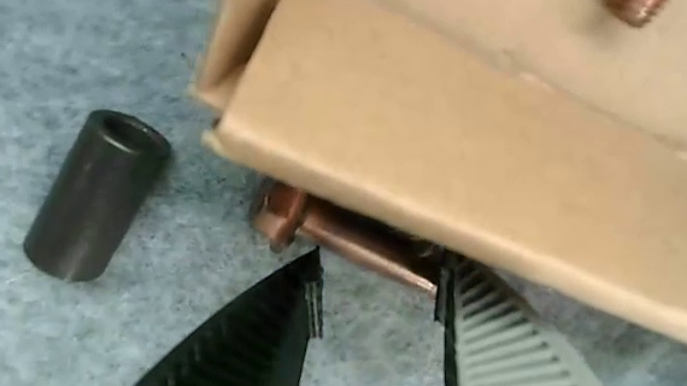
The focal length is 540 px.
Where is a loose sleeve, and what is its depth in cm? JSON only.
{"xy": [93, 197], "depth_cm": 10.9}
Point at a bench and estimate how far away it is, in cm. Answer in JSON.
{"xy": [72, 7], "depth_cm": 11.1}
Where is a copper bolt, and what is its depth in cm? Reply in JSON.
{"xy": [330, 234], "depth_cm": 12.2}
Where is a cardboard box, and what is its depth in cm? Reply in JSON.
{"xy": [469, 151], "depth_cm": 8.3}
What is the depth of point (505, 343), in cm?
9.5
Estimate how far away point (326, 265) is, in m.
0.132
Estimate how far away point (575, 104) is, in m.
0.115
